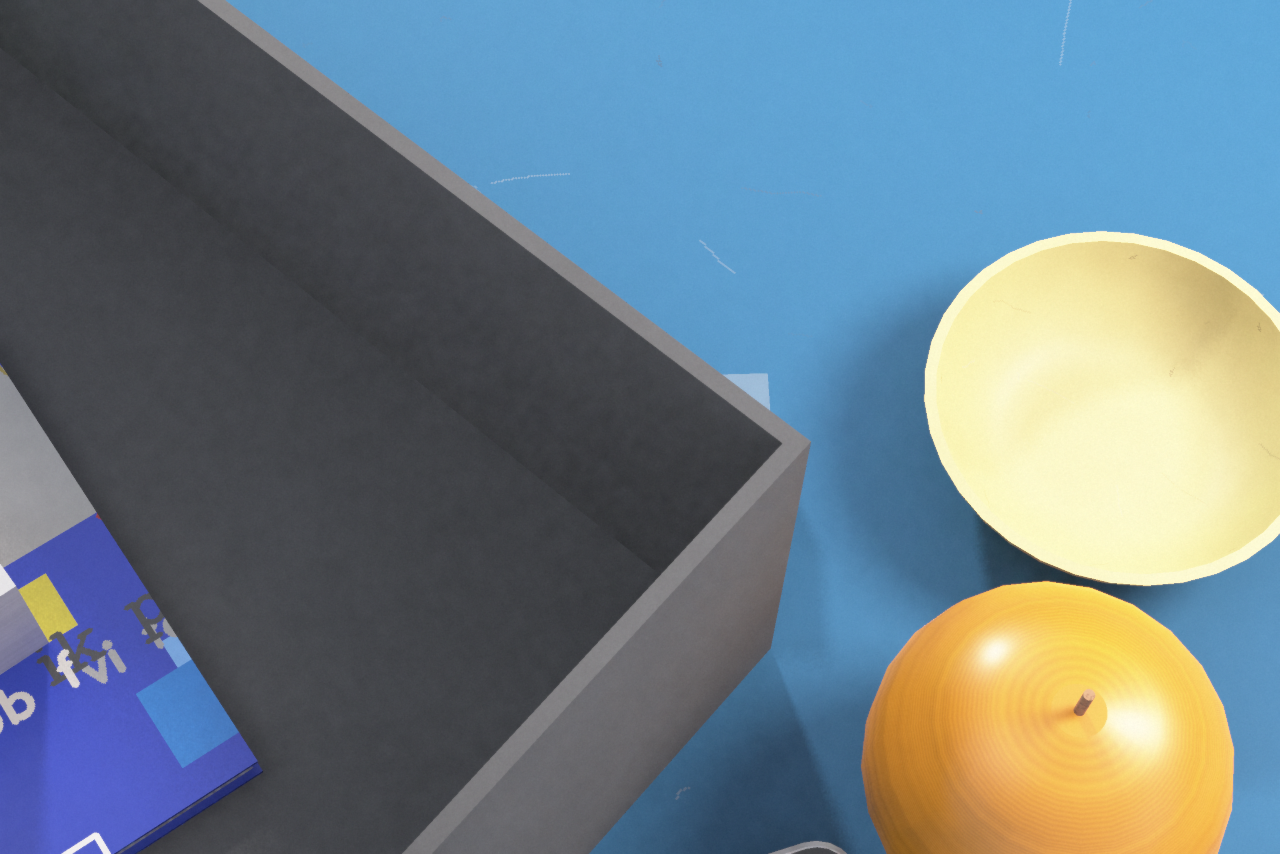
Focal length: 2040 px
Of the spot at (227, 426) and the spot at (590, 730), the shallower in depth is the spot at (590, 730).
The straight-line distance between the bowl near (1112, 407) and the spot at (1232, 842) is 11.9 cm.
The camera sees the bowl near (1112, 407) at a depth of 55.0 cm.
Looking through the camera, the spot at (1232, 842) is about 50.1 cm away.
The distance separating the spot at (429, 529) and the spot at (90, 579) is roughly 8.7 cm.
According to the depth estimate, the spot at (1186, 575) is 50.2 cm from the camera.
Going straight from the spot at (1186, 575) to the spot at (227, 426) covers 25.2 cm.
